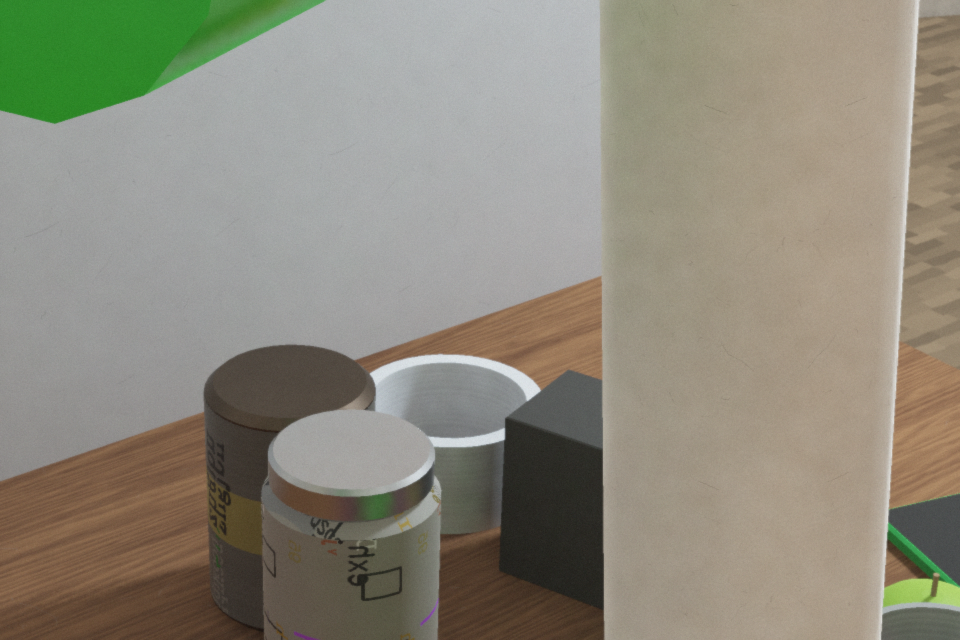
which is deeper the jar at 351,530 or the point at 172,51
jar at 351,530
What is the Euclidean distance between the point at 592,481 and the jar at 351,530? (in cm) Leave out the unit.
15.2
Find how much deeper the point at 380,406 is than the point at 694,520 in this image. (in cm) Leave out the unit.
46.6
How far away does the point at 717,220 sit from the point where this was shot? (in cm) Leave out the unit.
52.0
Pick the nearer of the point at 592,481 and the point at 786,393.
point at 786,393
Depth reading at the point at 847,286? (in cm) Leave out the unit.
53.1
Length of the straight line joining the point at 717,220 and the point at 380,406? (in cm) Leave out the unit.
52.2
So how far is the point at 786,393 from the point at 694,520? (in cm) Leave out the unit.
4.7
